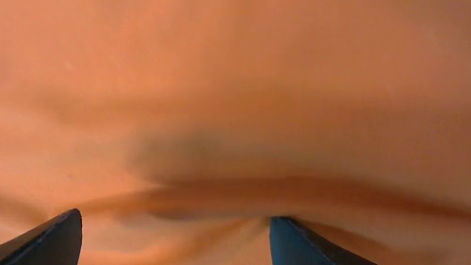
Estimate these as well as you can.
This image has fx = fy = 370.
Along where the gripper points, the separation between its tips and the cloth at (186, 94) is 3.3 centimeters.
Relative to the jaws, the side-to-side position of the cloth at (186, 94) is 0.5 centimeters to the right.
